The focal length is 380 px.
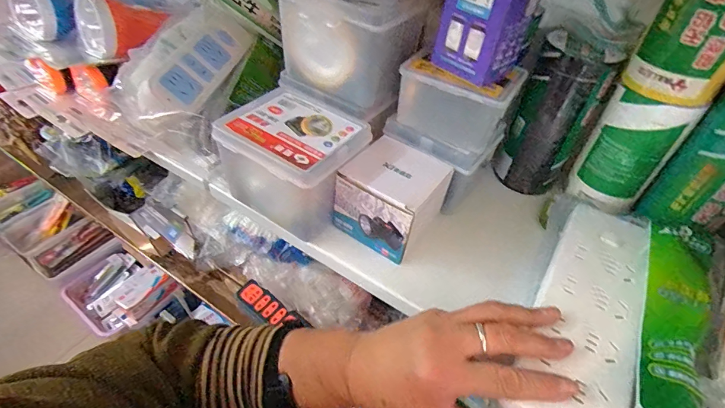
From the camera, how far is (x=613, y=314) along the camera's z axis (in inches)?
11.79

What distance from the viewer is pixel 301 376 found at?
0.30m

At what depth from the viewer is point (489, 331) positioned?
0.857 feet

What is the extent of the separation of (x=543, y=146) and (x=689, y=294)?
183 mm

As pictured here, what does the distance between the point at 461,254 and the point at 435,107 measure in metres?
0.20

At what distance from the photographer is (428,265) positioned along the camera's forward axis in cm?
47.5

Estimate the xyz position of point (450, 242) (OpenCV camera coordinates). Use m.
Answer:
(0.110, 0.048, 0.477)

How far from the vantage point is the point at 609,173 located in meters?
0.39

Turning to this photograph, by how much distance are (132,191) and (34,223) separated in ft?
3.30

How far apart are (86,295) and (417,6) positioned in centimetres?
140.0

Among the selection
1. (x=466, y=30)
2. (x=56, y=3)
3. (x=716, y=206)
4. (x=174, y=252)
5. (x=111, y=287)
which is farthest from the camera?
(x=111, y=287)

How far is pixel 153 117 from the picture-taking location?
1.187 feet

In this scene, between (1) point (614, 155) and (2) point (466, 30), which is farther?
(1) point (614, 155)

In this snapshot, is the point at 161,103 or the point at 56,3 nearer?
the point at 161,103

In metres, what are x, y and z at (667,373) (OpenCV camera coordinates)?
(0.198, 0.110, 0.248)

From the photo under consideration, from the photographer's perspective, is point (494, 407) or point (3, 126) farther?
point (3, 126)

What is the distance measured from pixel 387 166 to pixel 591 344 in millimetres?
214

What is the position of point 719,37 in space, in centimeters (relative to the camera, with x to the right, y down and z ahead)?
(25.8, -12.0, 27.6)

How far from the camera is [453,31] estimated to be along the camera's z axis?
1.046 feet

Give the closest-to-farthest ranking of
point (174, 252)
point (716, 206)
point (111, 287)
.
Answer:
point (716, 206) → point (174, 252) → point (111, 287)

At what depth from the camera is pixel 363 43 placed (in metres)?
0.34

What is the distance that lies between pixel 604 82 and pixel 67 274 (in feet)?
5.15

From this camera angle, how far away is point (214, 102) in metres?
0.40
